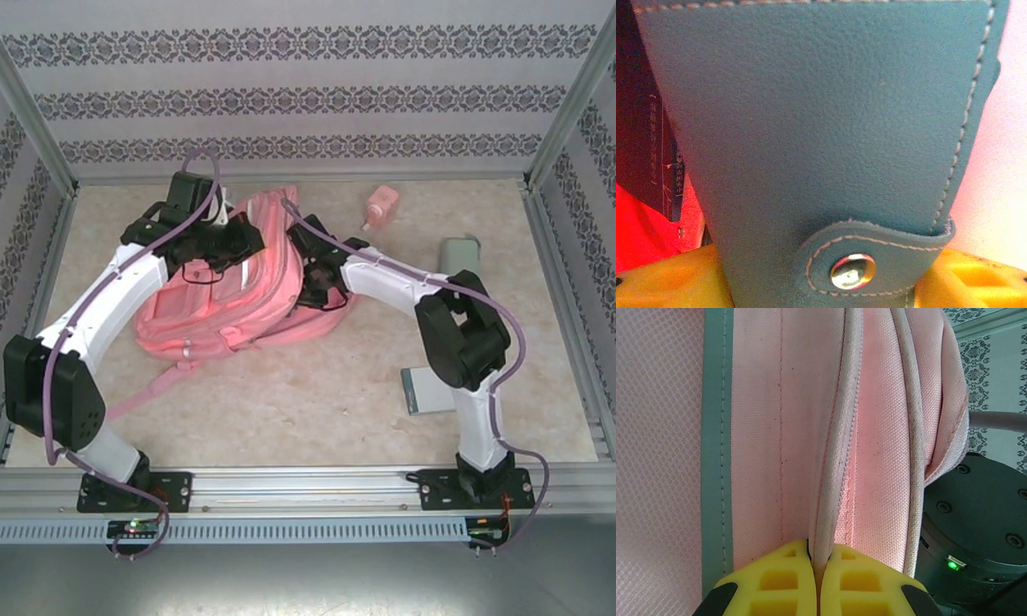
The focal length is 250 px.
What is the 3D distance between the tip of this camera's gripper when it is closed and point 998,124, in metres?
0.09

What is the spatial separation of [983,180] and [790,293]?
97 mm

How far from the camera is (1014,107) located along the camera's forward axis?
103 mm

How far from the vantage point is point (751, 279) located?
65mm

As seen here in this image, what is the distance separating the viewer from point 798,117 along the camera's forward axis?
0.157 ft

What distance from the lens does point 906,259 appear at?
0.06m

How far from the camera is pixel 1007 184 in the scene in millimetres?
108

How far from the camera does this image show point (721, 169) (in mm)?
53

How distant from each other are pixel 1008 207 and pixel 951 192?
75 millimetres

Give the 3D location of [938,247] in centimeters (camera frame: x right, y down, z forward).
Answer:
(2.8, 2.2, 6.0)

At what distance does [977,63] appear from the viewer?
0.05m

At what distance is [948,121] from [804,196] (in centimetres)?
3.3

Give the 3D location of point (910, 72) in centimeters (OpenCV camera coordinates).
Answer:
(1.6, -1.5, 4.6)

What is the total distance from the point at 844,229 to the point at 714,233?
3.3 cm

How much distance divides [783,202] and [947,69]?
0.04m

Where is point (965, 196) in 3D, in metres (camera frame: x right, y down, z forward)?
(0.068, 0.019, 0.117)

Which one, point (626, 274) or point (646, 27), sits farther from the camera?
point (626, 274)

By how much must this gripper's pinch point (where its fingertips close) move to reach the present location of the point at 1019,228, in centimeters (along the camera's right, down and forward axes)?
(8.6, -0.4, 1.6)

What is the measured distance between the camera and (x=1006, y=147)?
10.6 centimetres

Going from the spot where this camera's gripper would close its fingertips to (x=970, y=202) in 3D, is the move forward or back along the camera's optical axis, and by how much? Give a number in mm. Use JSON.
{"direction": "forward", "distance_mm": 24}

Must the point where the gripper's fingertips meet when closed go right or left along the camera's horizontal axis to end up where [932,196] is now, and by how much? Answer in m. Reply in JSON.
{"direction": "right", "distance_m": 0.025}

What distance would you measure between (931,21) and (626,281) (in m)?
0.09

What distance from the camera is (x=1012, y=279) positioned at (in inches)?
2.44

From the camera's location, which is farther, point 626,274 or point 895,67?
point 626,274

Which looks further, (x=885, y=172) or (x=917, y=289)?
(x=917, y=289)
